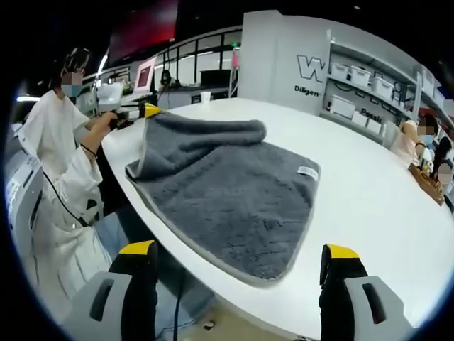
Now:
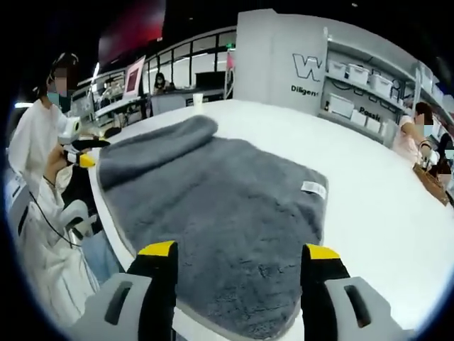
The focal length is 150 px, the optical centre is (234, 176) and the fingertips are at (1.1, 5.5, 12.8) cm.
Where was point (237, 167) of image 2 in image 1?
[245, 153]
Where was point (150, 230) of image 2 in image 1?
[174, 197]
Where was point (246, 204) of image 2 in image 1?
[253, 179]
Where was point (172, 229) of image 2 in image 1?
[193, 196]
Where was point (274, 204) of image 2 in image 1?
[274, 181]
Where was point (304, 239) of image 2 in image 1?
[299, 206]
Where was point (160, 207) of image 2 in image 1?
[183, 179]
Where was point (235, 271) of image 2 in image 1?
[245, 223]
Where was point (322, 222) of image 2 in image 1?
[314, 196]
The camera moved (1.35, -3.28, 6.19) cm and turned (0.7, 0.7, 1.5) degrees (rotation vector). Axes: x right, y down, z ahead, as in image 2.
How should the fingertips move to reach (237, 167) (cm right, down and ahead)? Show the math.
Same point in image 1: (245, 153)
Lens distortion: small
Without the rotation = (245, 153) rotated by (-0.7, -0.7, -1.5) degrees = (243, 155)
Parallax in y = 155 - 167 = -12 px
Pixels from centre = 155 - 176 = -21 px
Depth = (focal length * move down - pixels from centre * move ahead) / parallax = (150 * (-3.28) - (-21) * 6.19) / (-12) = (-492 - (-129.99)) / (-12) = -362.01 / (-12) = 30.2 cm
Right of the camera = (x - centre x) * depth / focal length = (237 - 234) * 30.2 / 150 = 0.6 cm
Down from the camera = (y - centre y) * depth / focal length = (167 - 176) * 30.2 / 150 = -1.8 cm
Offset = (right, down, depth) - fingertips = (0.6, -1.8, 30.2) - (1.1, 5.5, 12.8) = (-0.5, -7.3, 17.4) cm
Between the fingers? no
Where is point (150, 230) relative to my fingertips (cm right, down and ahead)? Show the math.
Same point in image 1: (174, 197)
Lens distortion: too large to triangulate
Depth: about 16.7 cm
Right of the camera: about -11.3 cm
Down from the camera: about 7.3 cm
Offset = (right, down, depth) - fingertips = (-11.3, 7.3, 16.7) - (1.1, 5.5, 12.8) = (-12.4, 1.8, 3.9) cm
Between the fingers? no
